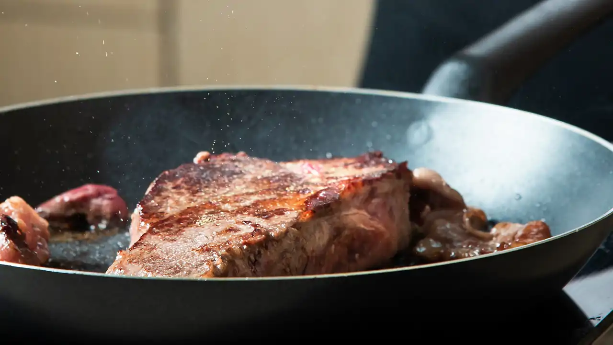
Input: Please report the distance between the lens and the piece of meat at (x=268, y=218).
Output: Approx. 42.5 cm.
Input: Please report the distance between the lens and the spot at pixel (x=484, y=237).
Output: Approx. 49.0 cm.
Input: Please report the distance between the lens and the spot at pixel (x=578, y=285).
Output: Approx. 44.4 cm.
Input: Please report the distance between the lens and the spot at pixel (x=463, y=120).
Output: Approx. 58.3 cm.
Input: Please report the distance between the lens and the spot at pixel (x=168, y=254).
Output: Approx. 39.6 cm.
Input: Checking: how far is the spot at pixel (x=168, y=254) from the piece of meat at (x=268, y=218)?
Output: Approx. 4.8 cm.
